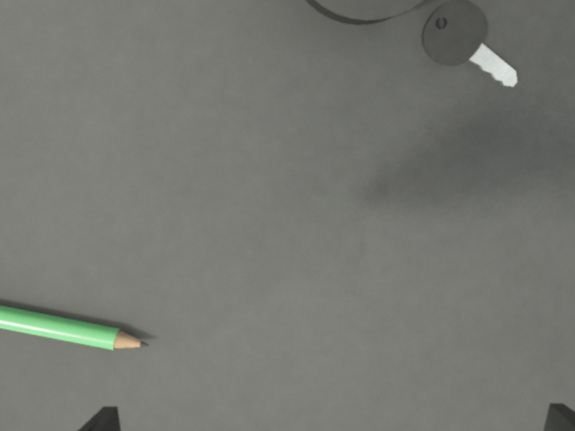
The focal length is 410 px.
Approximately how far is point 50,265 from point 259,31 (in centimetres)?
13.1

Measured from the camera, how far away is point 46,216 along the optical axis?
0.566 ft

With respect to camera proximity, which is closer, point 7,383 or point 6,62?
point 6,62

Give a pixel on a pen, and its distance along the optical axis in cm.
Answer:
(45, 325), 18.2 cm

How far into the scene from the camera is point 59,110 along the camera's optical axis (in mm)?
157

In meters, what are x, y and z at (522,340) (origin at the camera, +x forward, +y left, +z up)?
(0.188, -0.107, -0.057)

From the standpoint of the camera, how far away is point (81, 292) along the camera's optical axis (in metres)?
0.185

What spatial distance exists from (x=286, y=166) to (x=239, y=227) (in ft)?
0.107

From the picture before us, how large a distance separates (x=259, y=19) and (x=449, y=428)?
0.207 meters

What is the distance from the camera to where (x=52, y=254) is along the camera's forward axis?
0.179 m

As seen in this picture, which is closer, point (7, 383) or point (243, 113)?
point (243, 113)

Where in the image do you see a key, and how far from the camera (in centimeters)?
(463, 41), 14.1 centimeters

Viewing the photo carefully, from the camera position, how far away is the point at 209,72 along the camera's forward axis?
5.92 inches

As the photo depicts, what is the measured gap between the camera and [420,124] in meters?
0.155

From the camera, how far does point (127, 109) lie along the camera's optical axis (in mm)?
156

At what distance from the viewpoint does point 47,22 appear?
146mm

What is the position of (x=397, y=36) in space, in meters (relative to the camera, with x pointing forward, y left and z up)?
(0.144, -0.039, 0.064)

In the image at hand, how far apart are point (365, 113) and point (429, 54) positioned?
30 millimetres
